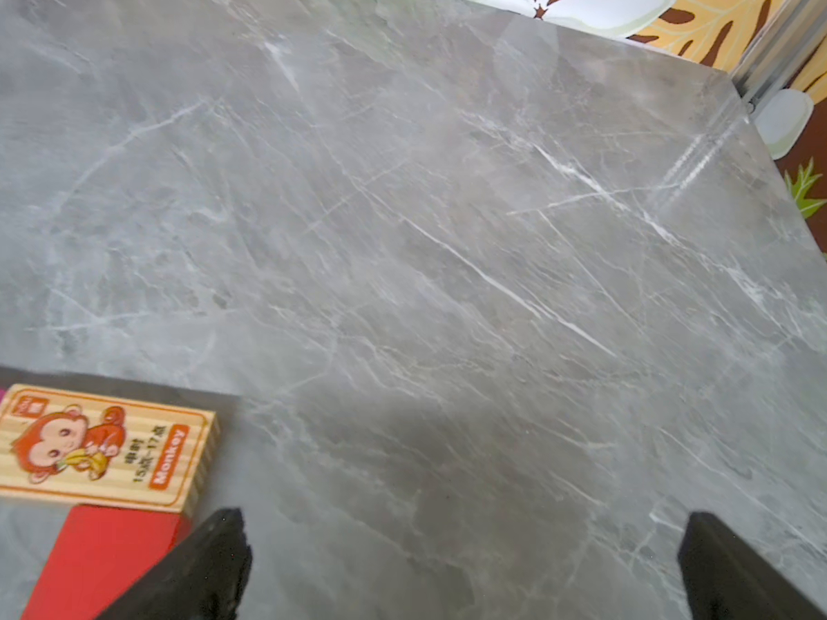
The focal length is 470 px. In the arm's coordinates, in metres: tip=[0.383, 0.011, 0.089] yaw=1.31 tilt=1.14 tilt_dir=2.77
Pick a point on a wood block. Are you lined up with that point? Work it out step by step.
Wood block: at (66, 447)
Where the gripper would land if lowered straight down: (412, 586)
Gap right in the picture ≈ -0.109 m
Gap up in the picture ≈ 0.028 m
Picture right, in the arm's axes = (cos(yaw), sin(yaw)) = (cos(1.31), sin(1.31)) = (0.258, 0.966)
Picture up, in the arm's axes = (-sin(yaw), cos(yaw)) = (-0.966, 0.258)
Move = gap right · picture right + gap up · picture up = -0.109 · (0.258, 0.966) + 0.028 · (-0.966, 0.258) = (-0.055, -0.098) m
Goal = tip + move = (0.383, 0.011) + (-0.055, -0.098) = (0.328, -0.087) m
Length of the move = √((-0.055)² + (-0.098)²) = 0.112 m
Lined up (within 0.02 m)? 0.112 ≥ 0.02, so no
